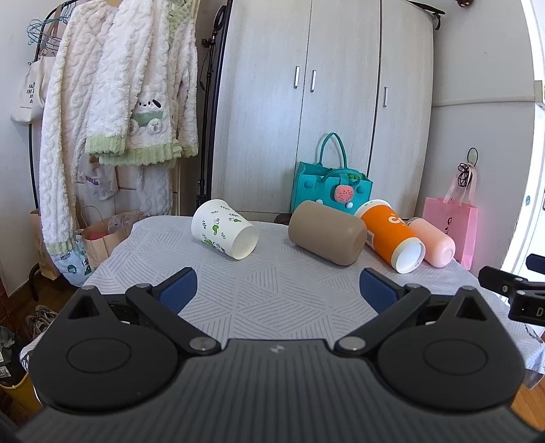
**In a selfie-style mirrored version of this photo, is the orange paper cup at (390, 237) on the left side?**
yes

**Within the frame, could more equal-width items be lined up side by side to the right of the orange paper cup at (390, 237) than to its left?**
no

